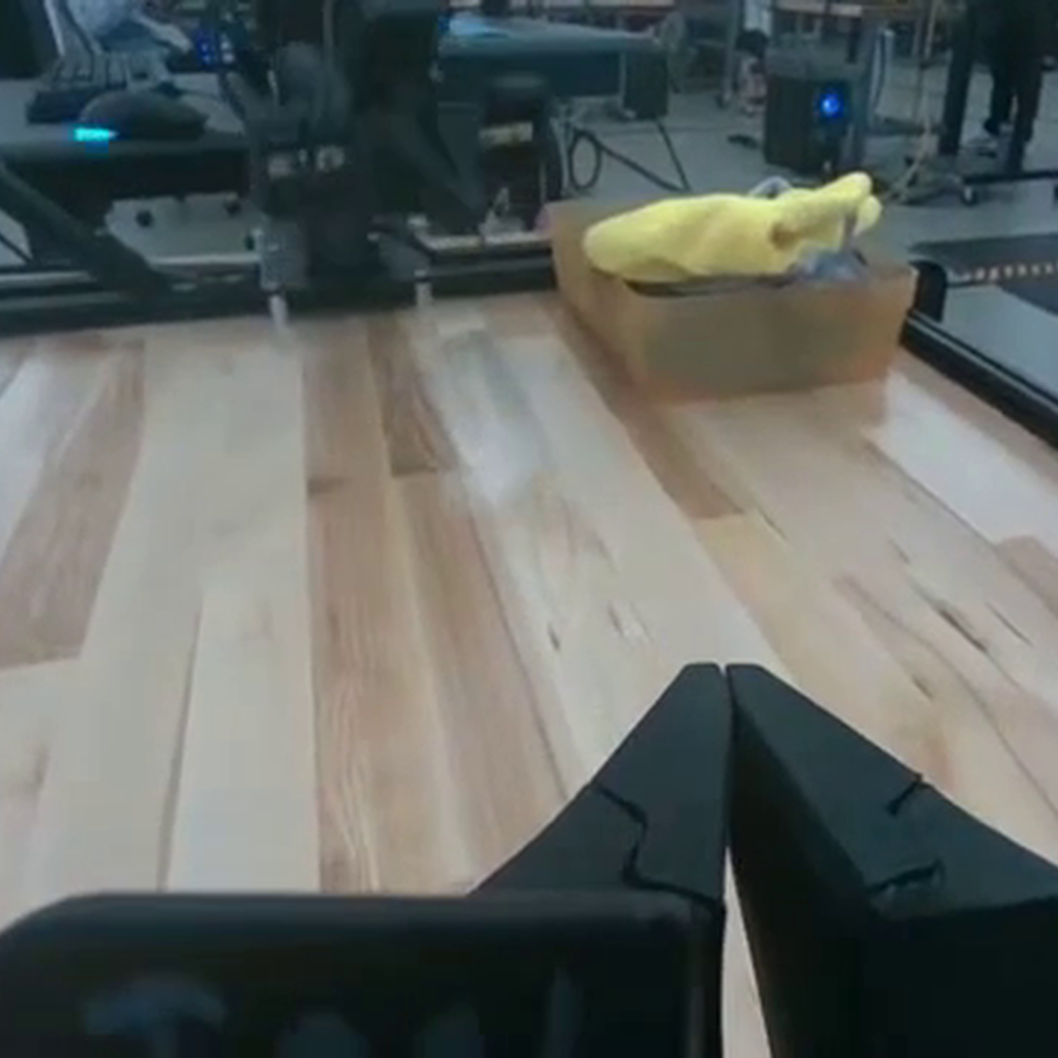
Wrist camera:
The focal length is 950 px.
To get the box at 753,339 more centred, should the arm rotate the camera a bit right? yes
If I flick the box at 753,339 sideways toward whichever left-or-right border of the image is farthest, does it go left or right? left
